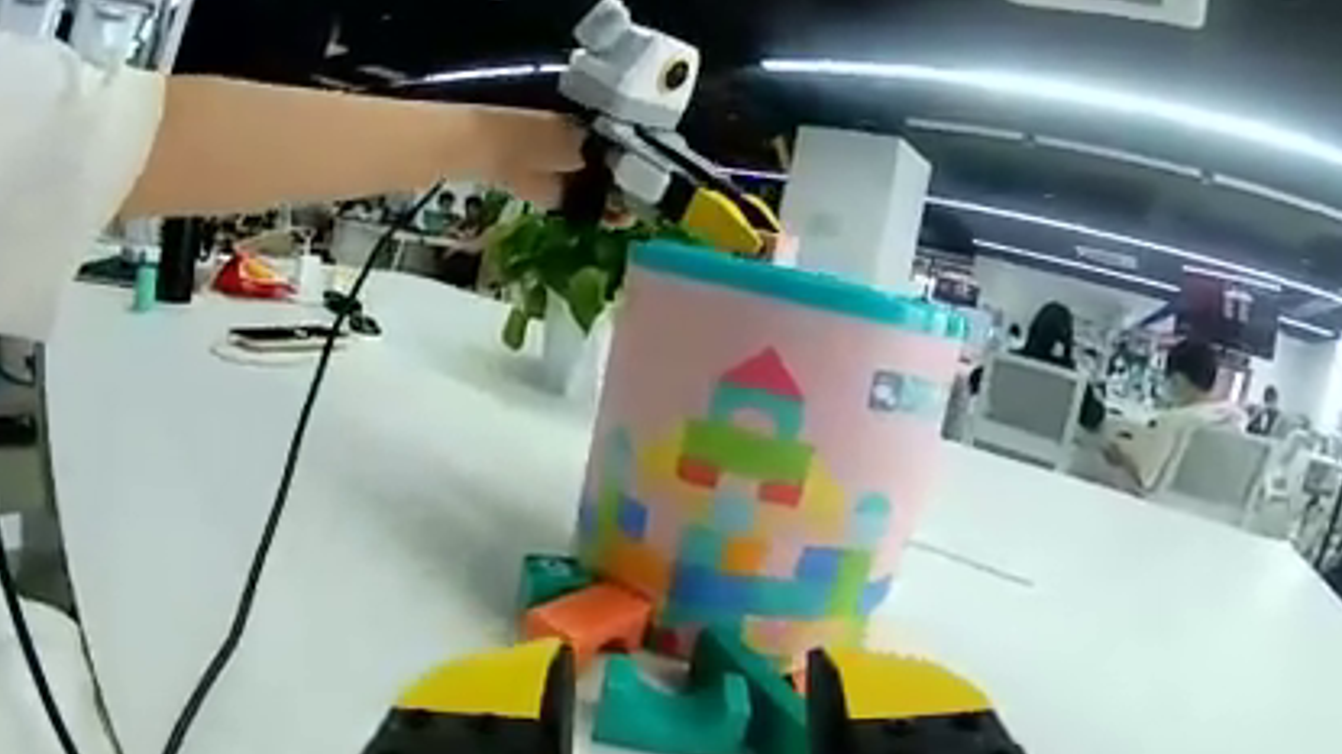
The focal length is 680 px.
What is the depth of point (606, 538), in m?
0.347
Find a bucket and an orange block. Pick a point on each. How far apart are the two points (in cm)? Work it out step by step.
Bucket: pixel (764, 451), depth ≈ 30.5 cm
Orange block: pixel (599, 619), depth ≈ 29.5 cm
Gap across the image ≈ 10.9 cm
Depth gap = 30.5 − 29.5 = 1.0 cm
Total distance = √(gap across the image² + depth gap²) = √(10.9² + 1.0²) = 10.9 cm
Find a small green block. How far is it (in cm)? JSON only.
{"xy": [700, 726], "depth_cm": 24.3}
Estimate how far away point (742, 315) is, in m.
0.304
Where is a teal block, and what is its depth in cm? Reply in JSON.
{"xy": [541, 574], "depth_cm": 32.1}
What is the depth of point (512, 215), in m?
0.856
